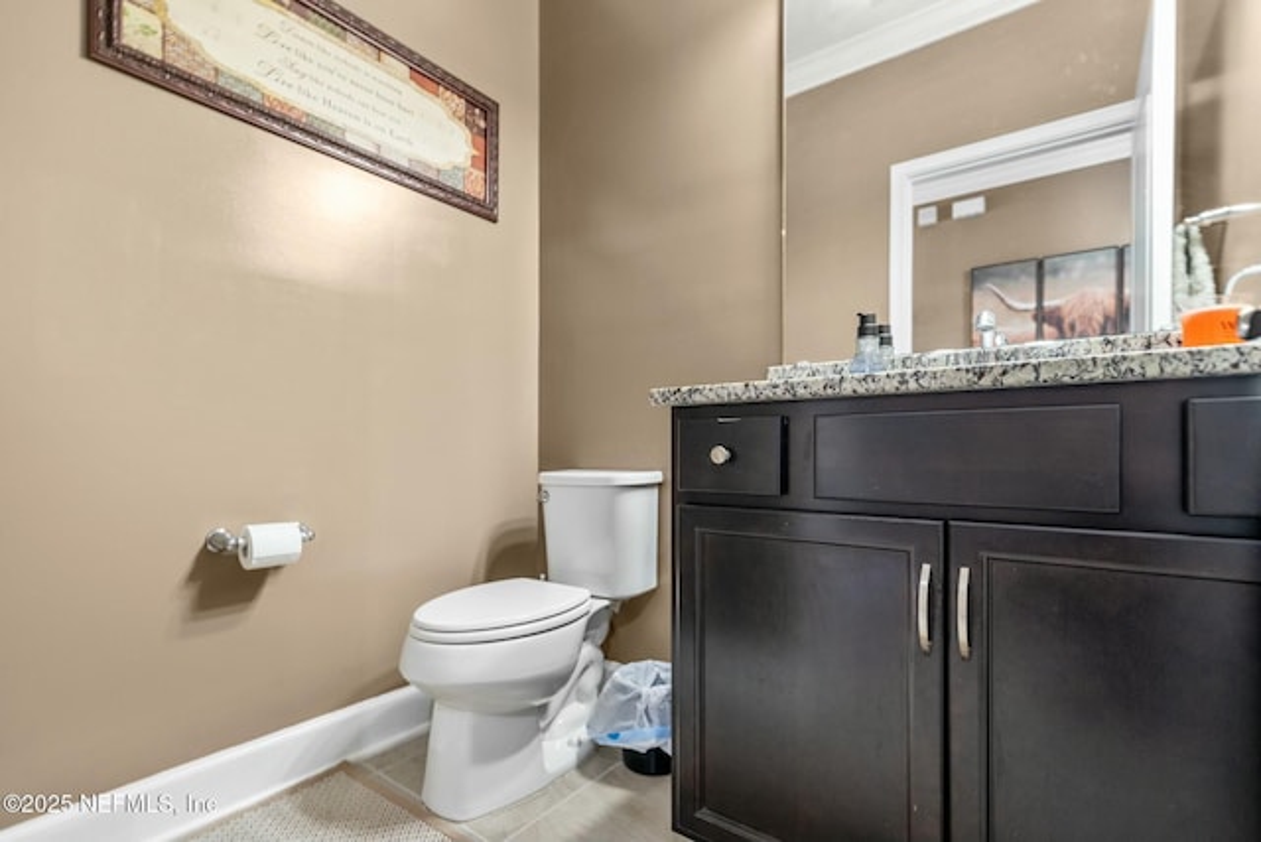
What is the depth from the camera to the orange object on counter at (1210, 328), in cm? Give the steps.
Edges: (1179, 329), (1240, 323)
True size across the view: about 9.1 cm
Size in the image = sqrt((1240 - 1179)^2 + (329 - 323)^2) = 61 px
Focal length: about 610 px
Depth = focal length * true size / size in the image = 610 * 9.1 / 61 = 91.0 cm
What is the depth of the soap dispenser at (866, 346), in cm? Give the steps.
Edges: (866, 312), (866, 373)
True size across the view: about 14.0 cm
Size in the image = 373 - 312 = 61 px
Depth = focal length * true size / size in the image = 610 * 14.0 / 61 = 140.0 cm
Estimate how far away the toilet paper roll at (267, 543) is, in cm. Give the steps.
Edges: (238, 545), (305, 540)
True size across the view: about 15.2 cm
Size in the image = sqrt((305 - 238)^2 + (545 - 540)^2) = 67 px
Depth = focal length * true size / size in the image = 610 * 15.2 / 67 = 138.4 cm
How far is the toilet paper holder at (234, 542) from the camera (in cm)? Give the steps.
Edges: (203, 543), (314, 534)
True size across the view: about 24.8 cm
Size in the image = sqrt((314 - 203)^2 + (543 - 534)^2) = 111 px
Depth = focal length * true size / size in the image = 610 * 24.8 / 111 = 136.3 cm
